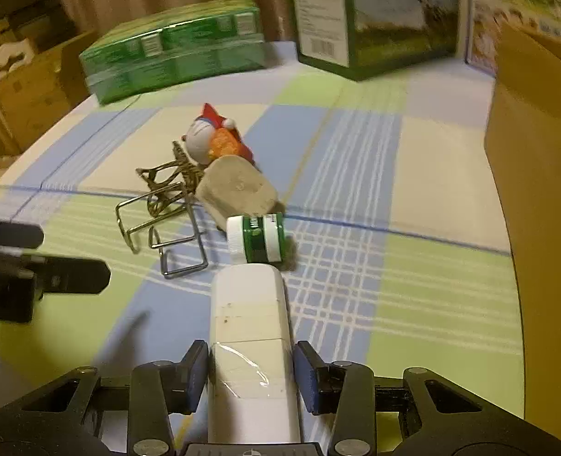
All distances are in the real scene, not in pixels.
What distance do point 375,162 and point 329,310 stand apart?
5.76 inches

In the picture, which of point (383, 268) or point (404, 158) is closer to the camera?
point (383, 268)

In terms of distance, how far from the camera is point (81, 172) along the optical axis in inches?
12.88

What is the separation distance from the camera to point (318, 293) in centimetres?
19.2

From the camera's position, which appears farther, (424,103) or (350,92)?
(350,92)

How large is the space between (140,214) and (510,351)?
276 millimetres

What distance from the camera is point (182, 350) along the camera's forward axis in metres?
0.172

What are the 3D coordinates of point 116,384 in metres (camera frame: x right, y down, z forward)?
(-0.043, 0.041, 0.077)

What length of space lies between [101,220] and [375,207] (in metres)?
0.217

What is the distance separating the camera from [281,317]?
14.8 centimetres

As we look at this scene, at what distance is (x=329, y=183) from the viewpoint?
262mm

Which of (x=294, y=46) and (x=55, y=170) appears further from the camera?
(x=294, y=46)

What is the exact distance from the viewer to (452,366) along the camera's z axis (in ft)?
0.494

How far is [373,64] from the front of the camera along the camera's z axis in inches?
15.86

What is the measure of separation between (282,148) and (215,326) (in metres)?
0.200

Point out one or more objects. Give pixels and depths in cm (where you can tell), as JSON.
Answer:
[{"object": "metal wire rack", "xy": [197, 233]}, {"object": "white cap", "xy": [235, 239], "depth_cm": 19.1}, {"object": "long white block", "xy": [250, 316], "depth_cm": 14.7}]

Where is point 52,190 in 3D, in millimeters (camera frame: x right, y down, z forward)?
(-243, -47, 312)

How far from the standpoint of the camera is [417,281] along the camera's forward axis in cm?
19.1
